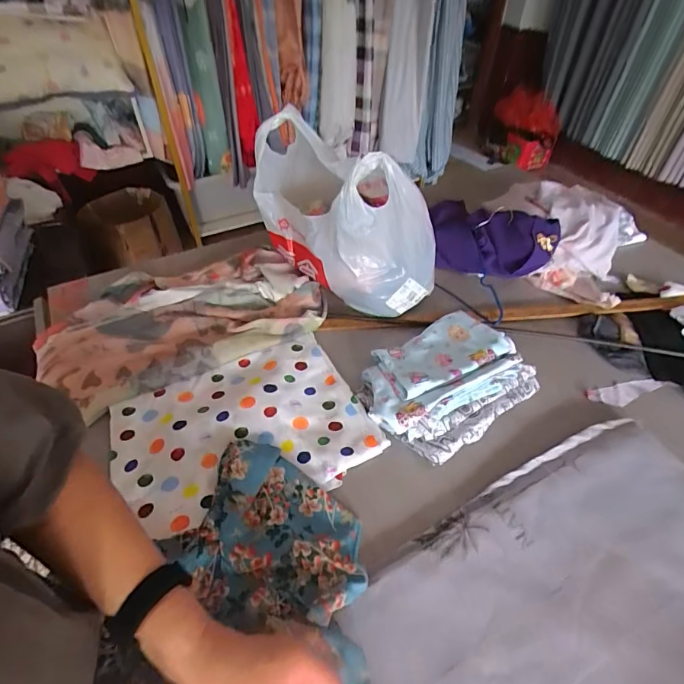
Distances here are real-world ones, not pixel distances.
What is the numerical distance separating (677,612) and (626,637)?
68 mm

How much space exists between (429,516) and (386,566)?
88mm

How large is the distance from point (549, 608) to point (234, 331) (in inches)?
22.44

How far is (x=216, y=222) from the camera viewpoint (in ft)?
6.74

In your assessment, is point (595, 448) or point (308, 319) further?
point (308, 319)

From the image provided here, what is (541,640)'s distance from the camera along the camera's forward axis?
42.7 cm

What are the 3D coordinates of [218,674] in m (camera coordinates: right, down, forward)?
(-0.088, 0.237, 0.302)

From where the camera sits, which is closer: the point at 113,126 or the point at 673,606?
the point at 673,606

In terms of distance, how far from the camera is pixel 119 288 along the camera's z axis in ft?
2.63

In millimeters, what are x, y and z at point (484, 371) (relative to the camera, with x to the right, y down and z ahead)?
(206, 43, 615)

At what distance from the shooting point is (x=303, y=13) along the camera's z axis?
1.93 metres

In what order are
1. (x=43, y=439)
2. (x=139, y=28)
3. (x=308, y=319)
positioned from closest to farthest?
1. (x=43, y=439)
2. (x=308, y=319)
3. (x=139, y=28)

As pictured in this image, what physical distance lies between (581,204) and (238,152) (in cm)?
171.6

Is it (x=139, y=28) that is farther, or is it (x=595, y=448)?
(x=139, y=28)

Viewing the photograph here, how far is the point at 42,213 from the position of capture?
167.0 centimetres

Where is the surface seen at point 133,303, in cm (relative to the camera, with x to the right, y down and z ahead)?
(-38.4, -7.1, 78.1)

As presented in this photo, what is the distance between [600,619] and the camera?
0.44 m

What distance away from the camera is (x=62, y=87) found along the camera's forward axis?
64.89 inches

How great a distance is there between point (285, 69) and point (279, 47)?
13.0 cm

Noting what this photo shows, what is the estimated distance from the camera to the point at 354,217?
61.9 cm

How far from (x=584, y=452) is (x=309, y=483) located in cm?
37.5

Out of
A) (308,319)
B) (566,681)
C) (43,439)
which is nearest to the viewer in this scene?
(43,439)

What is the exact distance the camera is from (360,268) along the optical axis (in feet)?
2.28
